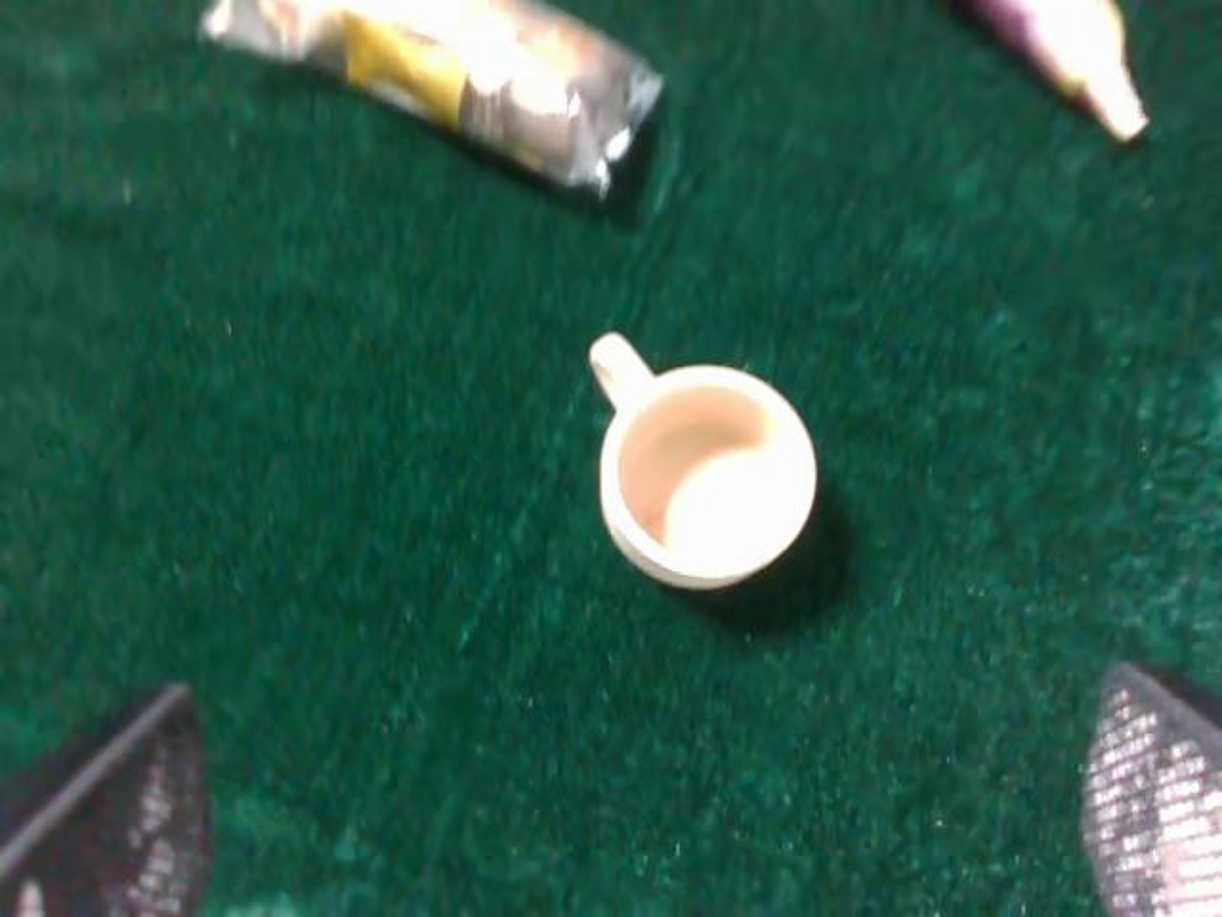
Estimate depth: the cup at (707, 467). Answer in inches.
13.1 inches
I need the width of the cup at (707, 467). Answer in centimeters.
5.5 centimeters
